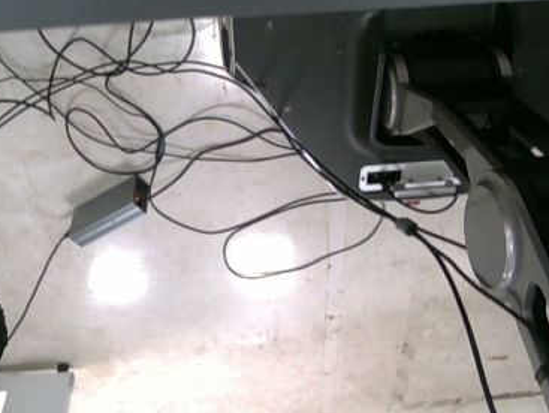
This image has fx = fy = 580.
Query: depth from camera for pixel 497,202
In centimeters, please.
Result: 51.8 cm
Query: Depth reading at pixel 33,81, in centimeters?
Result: 117.8 cm
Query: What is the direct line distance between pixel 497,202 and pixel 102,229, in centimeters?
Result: 106.1 cm
